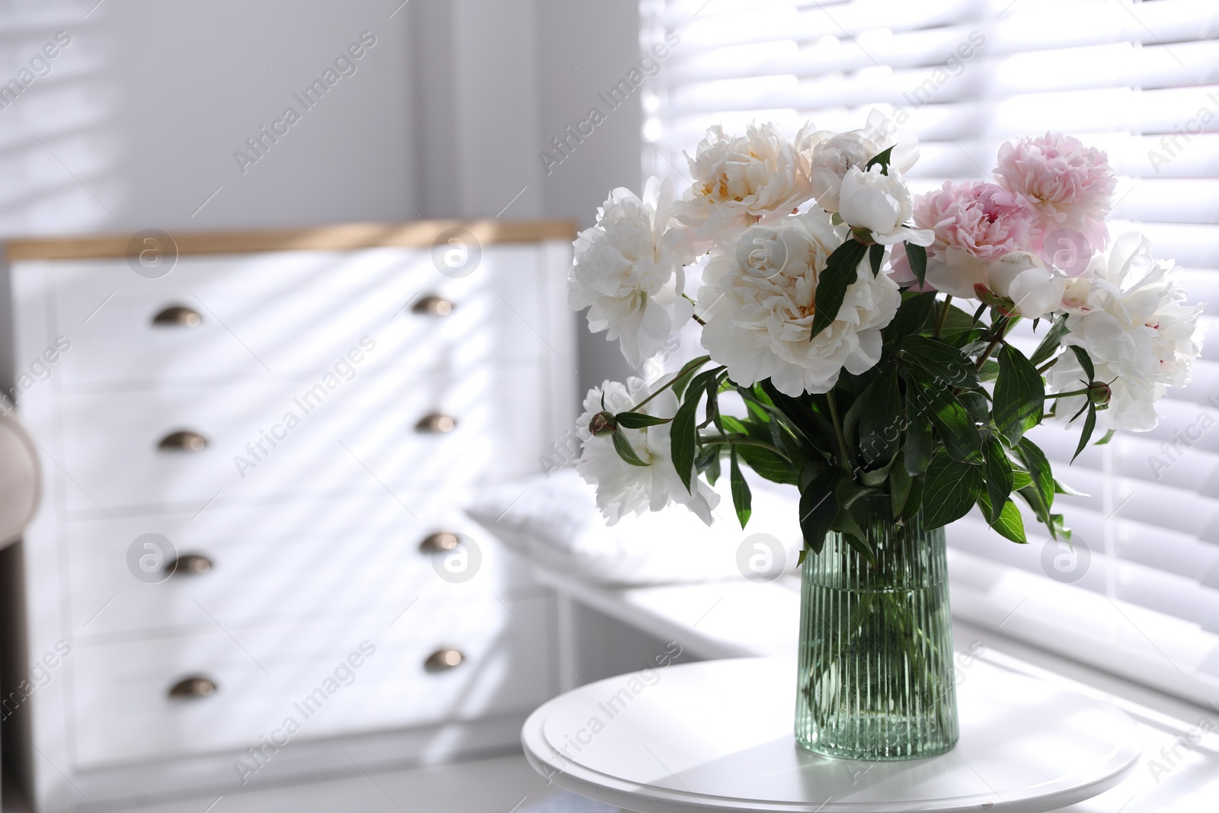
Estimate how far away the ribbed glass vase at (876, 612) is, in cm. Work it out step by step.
Endpoints: (876, 497), (876, 760)
Actual size ≈ 21.8 cm
Size in pixels = 760 - 497 = 263 px
Focal length ≈ 2970 px
Depth = focal length * actual size / size in pixels = 2970 * 21.8 / 263 = 246.2 cm
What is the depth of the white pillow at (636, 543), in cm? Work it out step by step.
Endpoints: (469, 516), (801, 545)
Actual size ≈ 37.9 cm
Size in pixels = sqrt((801 - 469)^2 + (545 - 516)^2) = 333 px
Depth = focal length * actual size / size in pixels = 2970 * 37.9 / 333 = 338.0 cm
